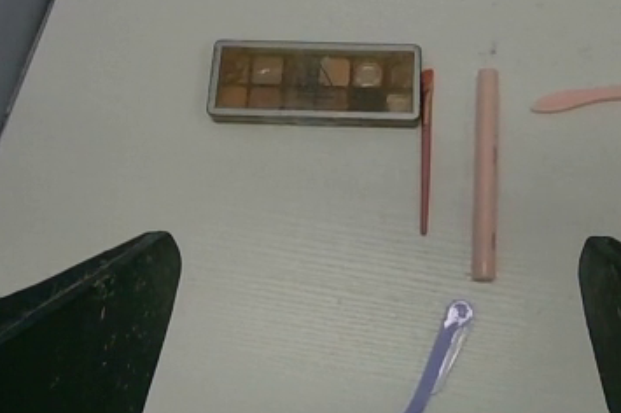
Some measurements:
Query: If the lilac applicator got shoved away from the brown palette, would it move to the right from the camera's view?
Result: yes
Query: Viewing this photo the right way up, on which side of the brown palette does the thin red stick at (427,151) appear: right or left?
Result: right
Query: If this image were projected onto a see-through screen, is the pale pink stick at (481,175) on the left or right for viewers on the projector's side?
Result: right
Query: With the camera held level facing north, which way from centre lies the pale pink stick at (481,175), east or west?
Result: east
